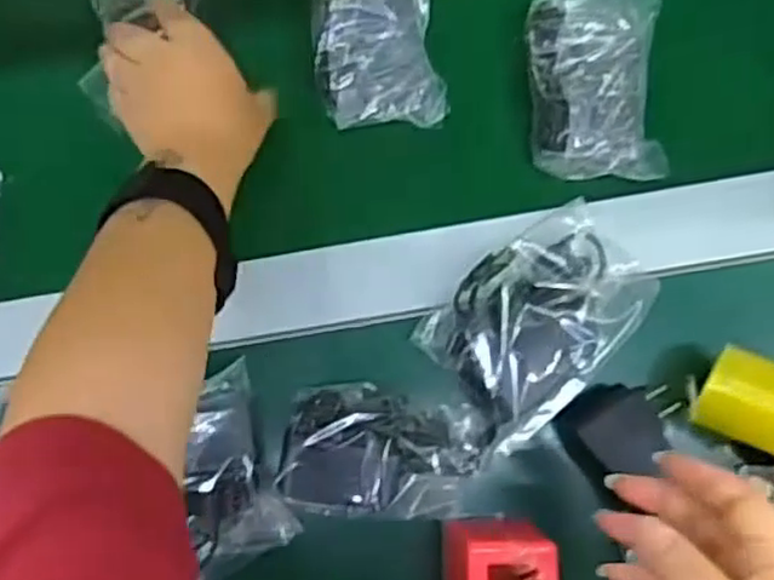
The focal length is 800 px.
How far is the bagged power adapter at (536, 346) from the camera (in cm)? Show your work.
Opposite edges: (483, 438), (657, 279)
Real size ≈ 14.3 cm
Size in pixels = √((657 - 483)² + (438 - 279)²) = 236 px
Distance = focal length · real size / size in pixels = 800 · 14.3 / 236 = 48.5 cm
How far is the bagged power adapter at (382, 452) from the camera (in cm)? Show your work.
Opposite edges: (281, 447), (489, 447)
Real size ≈ 12.3 cm
Size in pixels = 489 - 281 = 208 px
Distance = focal length · real size / size in pixels = 800 · 12.3 / 208 = 47.3 cm
